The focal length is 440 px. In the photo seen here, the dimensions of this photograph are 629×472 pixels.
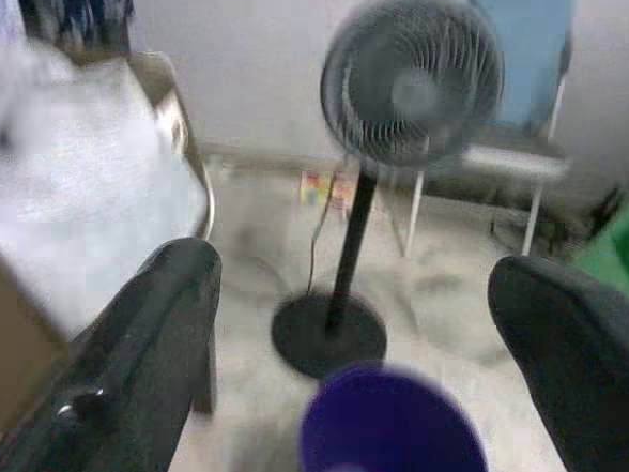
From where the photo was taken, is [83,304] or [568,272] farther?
[83,304]

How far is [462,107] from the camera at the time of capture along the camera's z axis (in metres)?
0.626

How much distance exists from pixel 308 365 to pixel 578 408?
97.8cm

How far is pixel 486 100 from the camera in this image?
0.616 metres

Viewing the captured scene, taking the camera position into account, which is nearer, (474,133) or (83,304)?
(83,304)

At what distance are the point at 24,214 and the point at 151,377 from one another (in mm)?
221

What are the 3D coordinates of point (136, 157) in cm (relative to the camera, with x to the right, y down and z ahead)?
(-12.2, -5.3, 30.4)

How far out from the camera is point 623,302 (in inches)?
2.74

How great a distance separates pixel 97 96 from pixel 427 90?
1.451 ft

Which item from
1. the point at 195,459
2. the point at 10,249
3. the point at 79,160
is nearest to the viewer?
the point at 10,249

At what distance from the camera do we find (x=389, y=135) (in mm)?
651

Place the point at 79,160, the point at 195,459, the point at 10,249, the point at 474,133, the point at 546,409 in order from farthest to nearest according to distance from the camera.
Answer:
the point at 195,459 > the point at 474,133 > the point at 79,160 > the point at 10,249 > the point at 546,409

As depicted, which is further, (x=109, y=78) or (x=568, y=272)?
(x=109, y=78)

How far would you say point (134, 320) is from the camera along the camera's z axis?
66mm

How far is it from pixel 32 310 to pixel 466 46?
0.585 m

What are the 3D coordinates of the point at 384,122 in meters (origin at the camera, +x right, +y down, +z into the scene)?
(0.105, -0.167, 0.645)

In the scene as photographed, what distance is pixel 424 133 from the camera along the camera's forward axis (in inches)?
25.40

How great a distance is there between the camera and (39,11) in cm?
88.3

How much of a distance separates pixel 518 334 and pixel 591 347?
0.90 inches

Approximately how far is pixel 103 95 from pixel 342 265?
2.271 feet

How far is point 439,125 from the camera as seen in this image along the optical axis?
2.093 feet

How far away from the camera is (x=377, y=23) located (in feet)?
1.897

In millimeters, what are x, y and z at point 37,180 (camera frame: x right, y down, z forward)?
(-153, -31, 247)
